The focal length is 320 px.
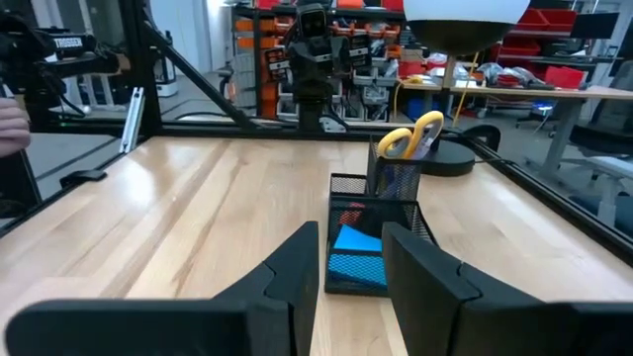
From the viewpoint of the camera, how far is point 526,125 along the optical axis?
4448 mm

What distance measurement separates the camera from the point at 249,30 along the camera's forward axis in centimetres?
259.2

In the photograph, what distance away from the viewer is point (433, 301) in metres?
0.067

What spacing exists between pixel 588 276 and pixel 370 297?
0.249 meters

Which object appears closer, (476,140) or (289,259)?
(289,259)

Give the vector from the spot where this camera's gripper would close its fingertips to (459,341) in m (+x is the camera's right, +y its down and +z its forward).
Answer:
(0.015, 0.011, -0.052)

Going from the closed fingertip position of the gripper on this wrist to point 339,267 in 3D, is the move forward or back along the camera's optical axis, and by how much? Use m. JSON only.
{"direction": "forward", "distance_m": 0.224}

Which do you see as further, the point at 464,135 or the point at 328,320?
the point at 464,135

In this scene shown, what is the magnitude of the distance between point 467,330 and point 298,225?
0.366m

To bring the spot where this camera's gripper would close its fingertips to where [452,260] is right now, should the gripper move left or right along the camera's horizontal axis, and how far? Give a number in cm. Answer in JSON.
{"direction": "right", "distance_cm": 2.1}

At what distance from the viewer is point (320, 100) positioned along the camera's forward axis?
2.334 feet

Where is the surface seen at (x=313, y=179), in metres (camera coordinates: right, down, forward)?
(-0.009, -0.001, 0.548)

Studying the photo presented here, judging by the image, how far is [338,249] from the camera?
0.354m

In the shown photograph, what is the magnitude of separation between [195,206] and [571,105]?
3.178m

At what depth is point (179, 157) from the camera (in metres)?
0.615

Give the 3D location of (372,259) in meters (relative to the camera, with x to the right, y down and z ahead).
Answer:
(0.059, 0.086, 0.344)

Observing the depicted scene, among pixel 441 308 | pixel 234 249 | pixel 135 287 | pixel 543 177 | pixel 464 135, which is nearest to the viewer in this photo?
pixel 441 308

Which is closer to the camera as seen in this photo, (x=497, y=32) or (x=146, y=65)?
(x=497, y=32)

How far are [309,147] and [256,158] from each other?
128 mm

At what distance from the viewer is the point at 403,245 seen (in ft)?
0.274

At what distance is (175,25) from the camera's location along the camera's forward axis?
522.9cm

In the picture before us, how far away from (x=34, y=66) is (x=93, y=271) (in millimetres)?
572

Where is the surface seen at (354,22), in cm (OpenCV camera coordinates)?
(25.0, -108.2, 217.2)

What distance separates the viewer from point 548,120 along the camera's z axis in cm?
413.0

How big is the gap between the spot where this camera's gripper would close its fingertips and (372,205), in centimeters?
27.6

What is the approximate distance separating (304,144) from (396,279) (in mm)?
633

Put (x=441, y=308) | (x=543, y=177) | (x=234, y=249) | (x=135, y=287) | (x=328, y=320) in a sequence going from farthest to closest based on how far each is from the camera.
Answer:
(x=543, y=177)
(x=234, y=249)
(x=135, y=287)
(x=328, y=320)
(x=441, y=308)
